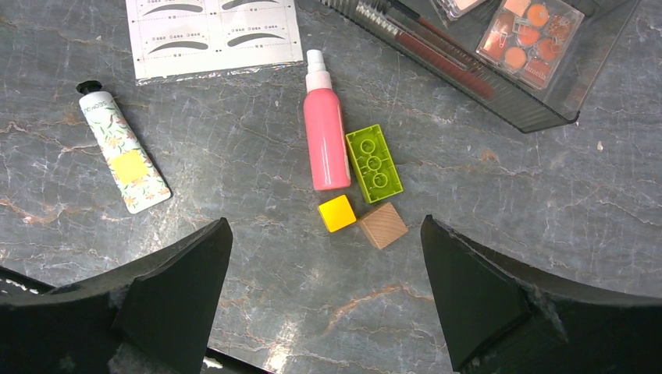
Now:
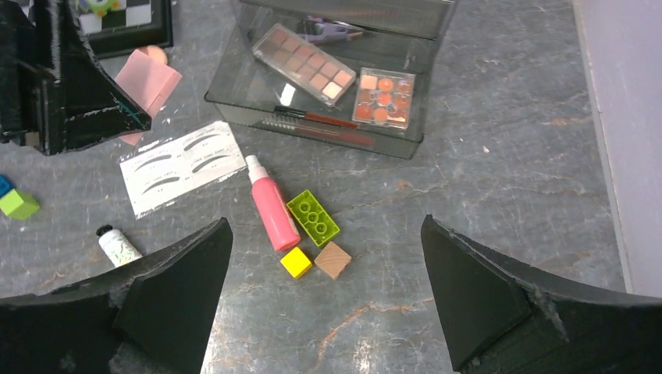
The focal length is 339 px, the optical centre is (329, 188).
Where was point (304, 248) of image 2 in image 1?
[350, 196]
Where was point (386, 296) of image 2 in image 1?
[425, 281]
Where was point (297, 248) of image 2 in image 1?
[343, 197]
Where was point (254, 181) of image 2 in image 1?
[312, 90]
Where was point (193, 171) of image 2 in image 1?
[229, 44]
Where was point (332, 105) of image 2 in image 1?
[455, 18]
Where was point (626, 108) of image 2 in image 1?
out of view
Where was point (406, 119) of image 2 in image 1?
[547, 78]
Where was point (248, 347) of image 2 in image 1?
[249, 291]
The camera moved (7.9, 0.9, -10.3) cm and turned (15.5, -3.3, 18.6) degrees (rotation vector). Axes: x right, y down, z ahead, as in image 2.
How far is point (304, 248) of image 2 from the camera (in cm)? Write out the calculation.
In image 1: (350, 196)
Lens distortion: small
Without the rotation = (350, 196) rotated by (-15.5, 3.3, -18.6) degrees = (388, 278)
Disparity in x = 388 - 304 = 84 px
Pixels from centre = 388 - 329 = 59 px
Depth = (focal length × move right - pixels from centre × move ahead) / disparity = (339 × 7.9 - 59 × (-10.3)) / 84 = (2678.1 - (-607.7)) / 84 = 3285.8 / 84 = 39.1 cm
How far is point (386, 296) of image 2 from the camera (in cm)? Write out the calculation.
In image 1: (425, 281)
Lens distortion: small
Without the rotation = (425, 281) rotated by (-15.5, 3.3, -18.6) degrees = (502, 346)
Disparity in x = 502 - 386 = 116 px
Pixels from centre = 502 - 329 = 173 px
Depth = (focal length × move right - pixels from centre × move ahead) / disparity = (339 × 7.9 - 173 × (-10.3)) / 116 = (2678.1 - (-1781.9)) / 116 = 4460 / 116 = 38.4 cm
